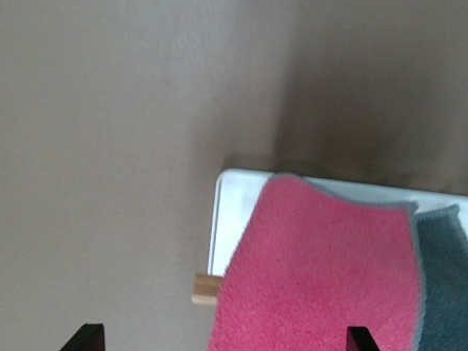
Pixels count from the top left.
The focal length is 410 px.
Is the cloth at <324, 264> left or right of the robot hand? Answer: right
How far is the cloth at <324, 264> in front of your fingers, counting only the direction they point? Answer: 0.046 meters
